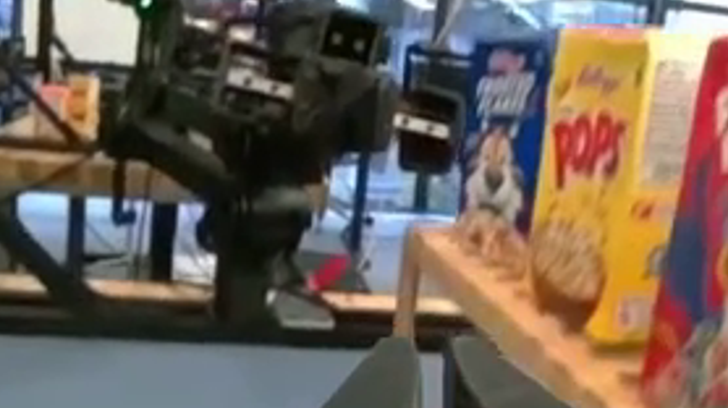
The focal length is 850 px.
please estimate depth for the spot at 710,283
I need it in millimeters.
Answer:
260 mm.
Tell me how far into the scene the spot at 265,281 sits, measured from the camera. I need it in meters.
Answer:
0.781 m.
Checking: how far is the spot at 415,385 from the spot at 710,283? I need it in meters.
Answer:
0.198 m.
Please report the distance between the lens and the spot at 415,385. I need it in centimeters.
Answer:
9.0 cm.
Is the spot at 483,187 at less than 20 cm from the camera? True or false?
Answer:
False.
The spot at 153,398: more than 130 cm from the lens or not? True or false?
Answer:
False.
